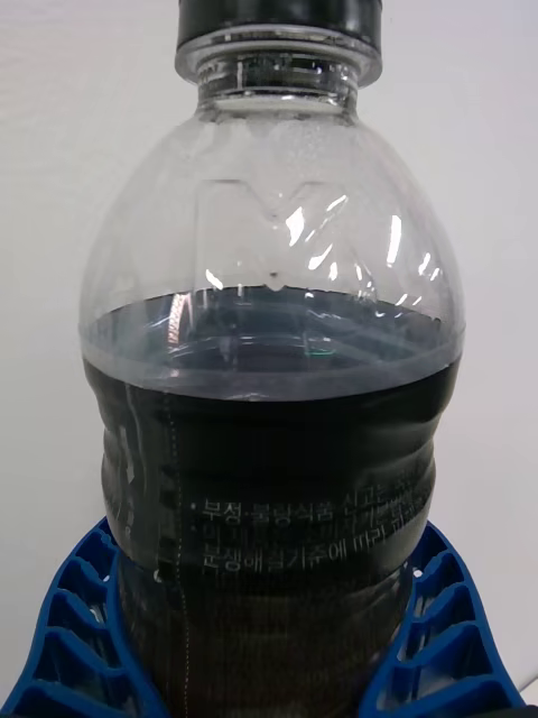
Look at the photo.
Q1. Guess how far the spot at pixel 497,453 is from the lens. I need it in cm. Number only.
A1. 29.4

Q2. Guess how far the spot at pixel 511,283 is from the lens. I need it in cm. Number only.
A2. 27.7

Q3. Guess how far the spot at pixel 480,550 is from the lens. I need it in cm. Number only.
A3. 30.8

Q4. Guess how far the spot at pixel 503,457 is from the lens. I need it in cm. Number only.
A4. 29.7

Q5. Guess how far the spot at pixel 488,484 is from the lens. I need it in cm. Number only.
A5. 29.7

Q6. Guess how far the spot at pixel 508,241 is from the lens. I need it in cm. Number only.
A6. 27.4

